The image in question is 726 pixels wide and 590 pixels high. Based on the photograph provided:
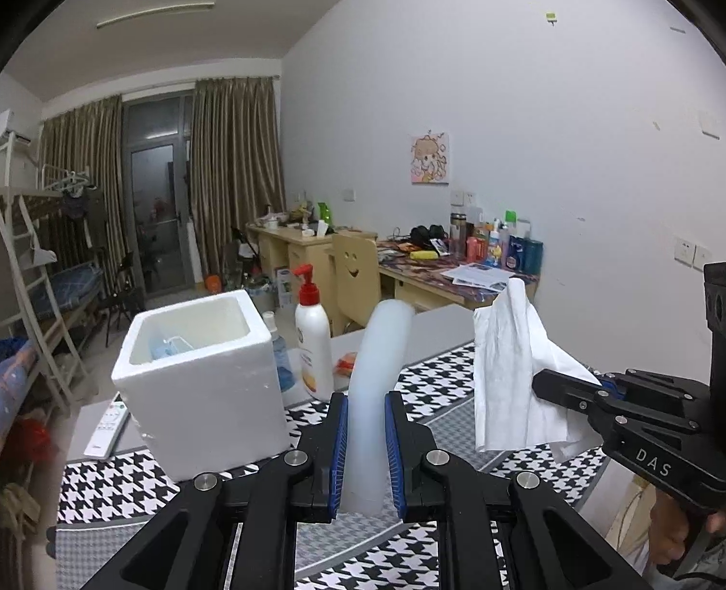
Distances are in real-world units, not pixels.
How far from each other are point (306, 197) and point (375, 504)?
10.666 ft

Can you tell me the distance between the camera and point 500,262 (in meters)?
1.210

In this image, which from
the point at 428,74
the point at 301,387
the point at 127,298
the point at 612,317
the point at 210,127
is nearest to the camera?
the point at 301,387

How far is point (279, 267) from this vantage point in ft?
8.717

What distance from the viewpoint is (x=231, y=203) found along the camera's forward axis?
335.6cm

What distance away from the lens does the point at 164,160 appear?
2.827 m

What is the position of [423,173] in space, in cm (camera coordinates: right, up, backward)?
(35.0, 72.7, -163.6)

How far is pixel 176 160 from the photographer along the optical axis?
114.53 inches

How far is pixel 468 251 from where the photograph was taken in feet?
4.219

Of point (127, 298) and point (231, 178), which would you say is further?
point (231, 178)

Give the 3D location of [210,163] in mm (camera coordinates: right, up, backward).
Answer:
(-1840, 1651, -3030)

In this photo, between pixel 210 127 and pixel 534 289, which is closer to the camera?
pixel 534 289

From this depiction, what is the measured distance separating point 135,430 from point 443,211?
1.639 m

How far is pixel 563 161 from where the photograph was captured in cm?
94.5

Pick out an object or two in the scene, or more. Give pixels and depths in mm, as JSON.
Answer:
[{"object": "desk", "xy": [437, 265], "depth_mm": 1184}, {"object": "white pump bottle", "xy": [313, 347], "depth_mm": 392}]

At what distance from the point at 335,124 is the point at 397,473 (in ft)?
9.023

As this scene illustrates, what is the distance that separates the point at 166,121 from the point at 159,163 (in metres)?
0.582

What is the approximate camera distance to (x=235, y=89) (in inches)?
112.63
